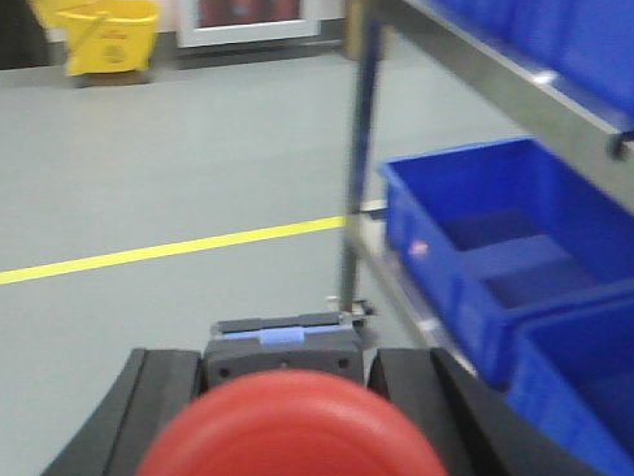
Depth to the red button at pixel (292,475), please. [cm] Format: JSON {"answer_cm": 7.5}
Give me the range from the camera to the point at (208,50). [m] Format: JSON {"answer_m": 3.295}
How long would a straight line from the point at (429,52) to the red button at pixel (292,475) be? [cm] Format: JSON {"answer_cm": 87.6}
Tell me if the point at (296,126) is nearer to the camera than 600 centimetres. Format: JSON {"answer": true}
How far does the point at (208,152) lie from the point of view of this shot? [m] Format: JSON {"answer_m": 2.438}
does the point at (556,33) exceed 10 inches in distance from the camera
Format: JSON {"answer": true}
